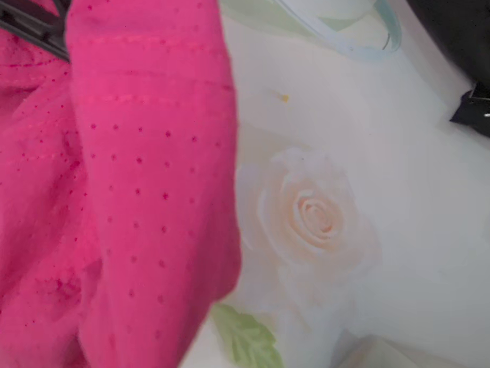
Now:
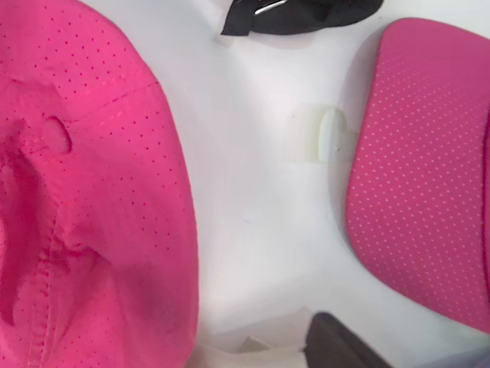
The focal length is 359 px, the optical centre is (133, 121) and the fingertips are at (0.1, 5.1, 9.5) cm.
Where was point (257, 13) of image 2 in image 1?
[486, 116]
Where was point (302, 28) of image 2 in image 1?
out of view
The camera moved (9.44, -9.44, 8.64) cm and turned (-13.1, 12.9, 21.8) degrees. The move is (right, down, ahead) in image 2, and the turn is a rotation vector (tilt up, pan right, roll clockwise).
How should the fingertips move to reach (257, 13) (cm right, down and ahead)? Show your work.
Same point in image 1: (486, 116)
Lens distortion: small
Without the rotation = (486, 116) rotated by (13.1, -12.9, -21.8) degrees = (334, -63)
Parallax in x = 334 - 257 = 77 px
Pixels from centre = 334 - 133 = 201 px
Depth = (focal length * move right - pixels from centre * move ahead) / parallax = (359 * 9.44 - 201 * 8.64) / 77 = (3388.96 - 1736.64) / 77 = 1652.32 / 77 = 21.5 cm
Right of the camera: about 7.4 cm
Down from the camera: about -6.0 cm
From the fingertips = (right, down, depth) - fingertips = (7.4, -6.0, 21.5) - (0.1, 5.1, 9.5) = (7.3, -11.1, 12.0) cm
Would closing now pinch that exact spot? no
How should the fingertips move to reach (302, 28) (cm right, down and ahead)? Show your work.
Same point in image 1: out of view, so can't triangulate
Depth by eye: about 20.7 cm
Right of the camera: about 9.8 cm
Down from the camera: about -5.0 cm
From the fingertips = (right, down, depth) - fingertips = (9.8, -5.0, 20.7) - (0.1, 5.1, 9.5) = (9.7, -10.1, 11.2) cm
Would closing now pinch that exact spot? no
